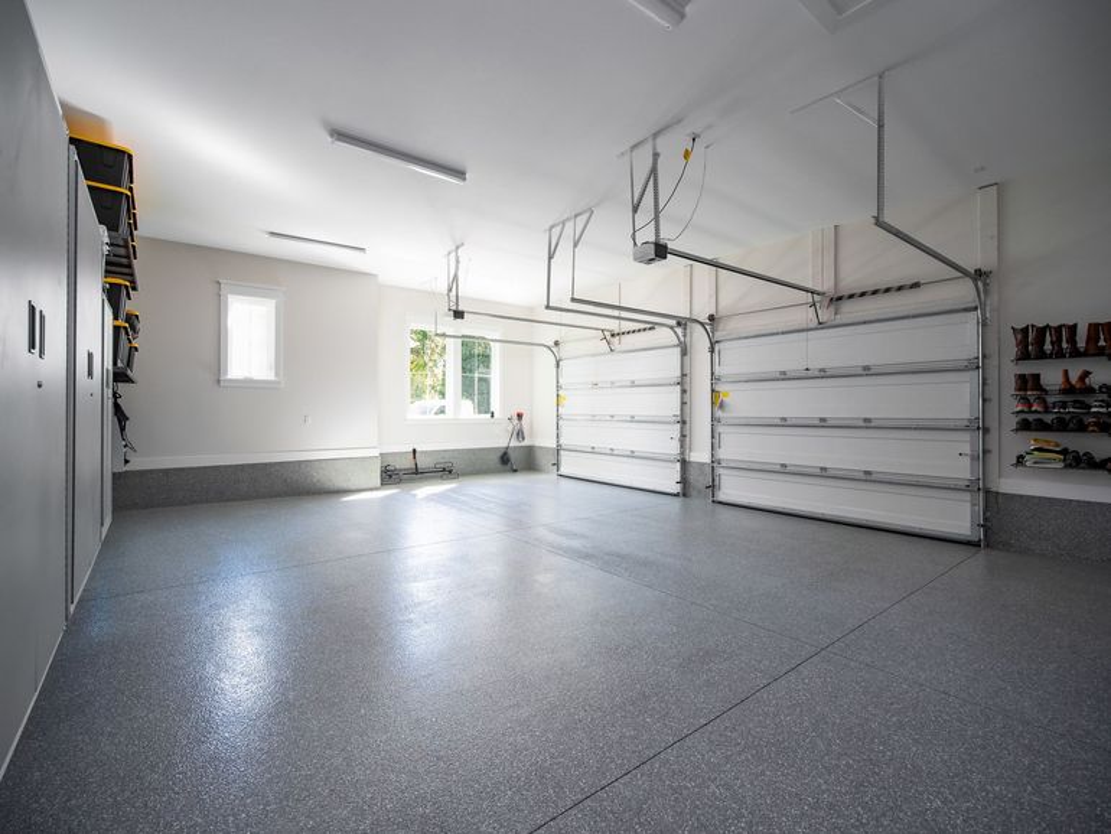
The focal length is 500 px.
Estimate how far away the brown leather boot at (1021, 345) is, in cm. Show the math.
Edges: (1020, 326), (1023, 360)
Actual size ≈ 29.5 cm
Size in pixels = √((1023 − 1020)² + (360 − 326)²) = 34 px
Depth = focal length × actual size / size in pixels = 500 × 29.5 / 34 = 433.8 cm
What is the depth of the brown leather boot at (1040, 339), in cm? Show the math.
Edges: (1039, 325), (1038, 359)
Actual size ≈ 28.7 cm
Size in pixels = √((1039 − 1038)² + (359 − 325)²) = 34 px
Depth = focal length × actual size / size in pixels = 500 × 28.7 / 34 = 422.1 cm
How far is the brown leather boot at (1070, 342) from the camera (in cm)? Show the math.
Edges: (1069, 323), (1073, 357)
Actual size ≈ 28.2 cm
Size in pixels = √((1073 − 1069)² + (357 − 323)²) = 34 px
Depth = focal length × actual size / size in pixels = 500 × 28.2 / 34 = 414.7 cm
